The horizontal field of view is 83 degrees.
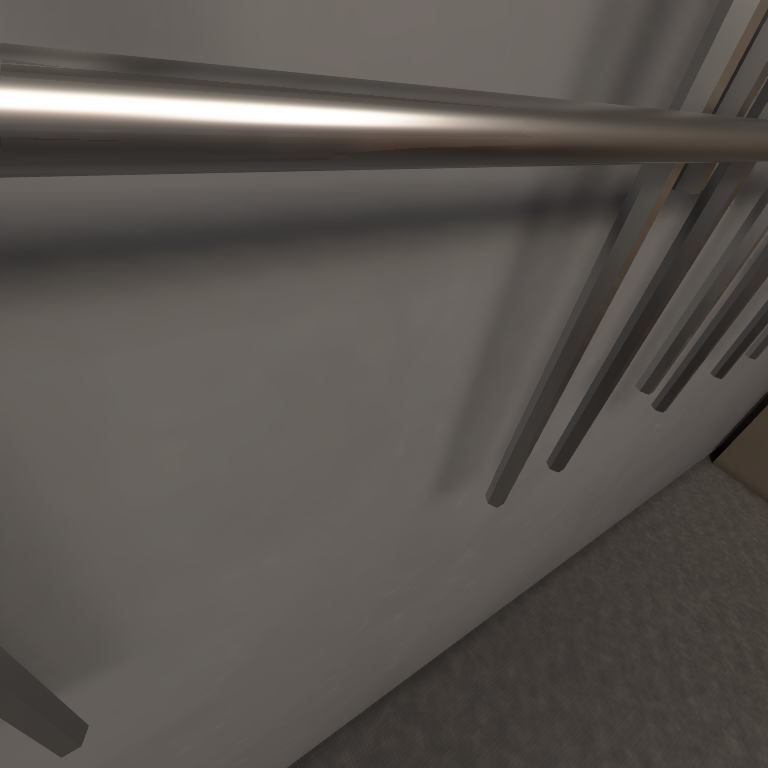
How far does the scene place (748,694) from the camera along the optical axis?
1358 mm

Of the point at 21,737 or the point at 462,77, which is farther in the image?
the point at 21,737

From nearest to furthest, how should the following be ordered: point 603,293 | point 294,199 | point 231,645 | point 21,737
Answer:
1. point 294,199
2. point 603,293
3. point 21,737
4. point 231,645

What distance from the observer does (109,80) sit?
0.265ft

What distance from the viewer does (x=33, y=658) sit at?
31.5 cm

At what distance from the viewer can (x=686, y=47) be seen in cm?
30.6

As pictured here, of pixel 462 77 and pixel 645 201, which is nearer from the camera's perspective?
pixel 462 77

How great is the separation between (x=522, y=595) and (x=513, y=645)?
17.5cm

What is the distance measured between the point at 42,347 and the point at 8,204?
2.45 inches

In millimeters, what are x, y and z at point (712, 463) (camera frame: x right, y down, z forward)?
(1631, 395, 2156)

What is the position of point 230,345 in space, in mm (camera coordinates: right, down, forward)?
(-87, -22, 247)

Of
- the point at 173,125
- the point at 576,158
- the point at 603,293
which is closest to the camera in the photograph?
the point at 173,125

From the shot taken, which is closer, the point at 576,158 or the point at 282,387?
the point at 576,158

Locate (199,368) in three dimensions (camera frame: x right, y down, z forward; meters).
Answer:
(-0.104, -0.009, 0.245)

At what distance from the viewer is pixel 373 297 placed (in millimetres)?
285

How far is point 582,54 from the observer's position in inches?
10.22

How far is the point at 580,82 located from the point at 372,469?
33.7 cm

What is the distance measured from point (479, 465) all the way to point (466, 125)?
48.7 cm

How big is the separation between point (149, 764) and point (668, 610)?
5.442 ft

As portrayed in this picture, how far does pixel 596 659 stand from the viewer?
54.15 inches

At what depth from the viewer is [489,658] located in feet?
4.378

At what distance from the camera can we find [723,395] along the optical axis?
132.8cm

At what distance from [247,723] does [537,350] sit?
2.369 feet
